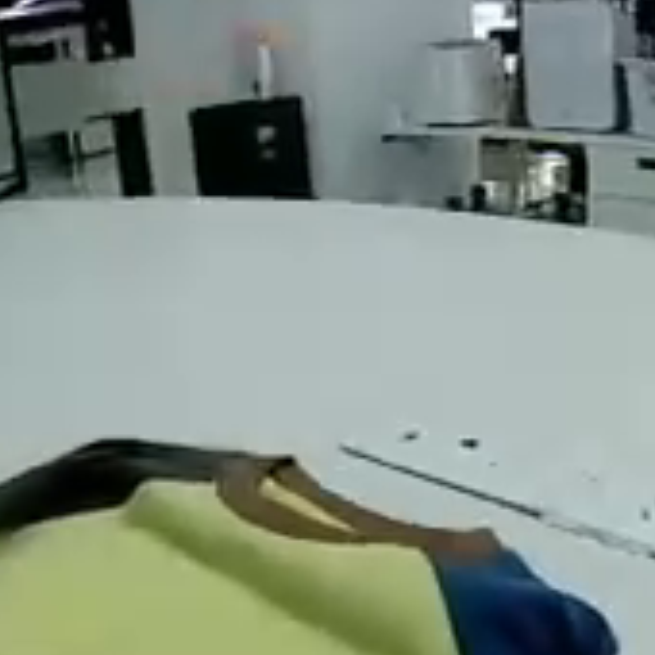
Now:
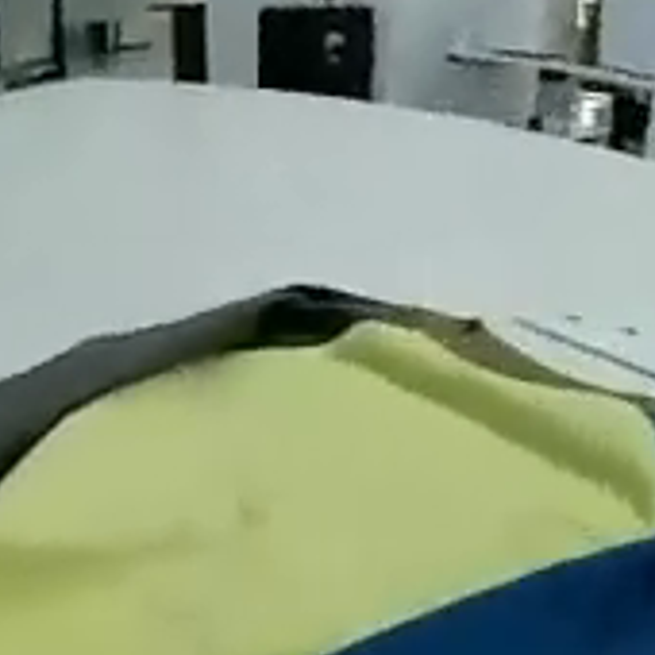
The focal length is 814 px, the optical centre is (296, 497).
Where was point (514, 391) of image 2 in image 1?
[298, 553]
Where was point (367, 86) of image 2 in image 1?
[305, 178]
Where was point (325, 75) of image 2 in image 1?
[262, 170]
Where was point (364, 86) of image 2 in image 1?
[301, 178]
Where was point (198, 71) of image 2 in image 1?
[142, 178]
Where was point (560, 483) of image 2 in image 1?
out of view
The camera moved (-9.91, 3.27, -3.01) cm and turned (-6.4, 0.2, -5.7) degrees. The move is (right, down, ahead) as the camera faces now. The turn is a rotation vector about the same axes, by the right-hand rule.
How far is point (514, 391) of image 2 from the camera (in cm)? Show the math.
Same point in image 1: (298, 553)
Lens distortion: too large to triangulate
Depth by eye ≈ 34.7 cm
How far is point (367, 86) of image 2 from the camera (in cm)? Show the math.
Same point in image 1: (305, 178)
Lens distortion: too large to triangulate
Depth by eye ≈ 251.4 cm
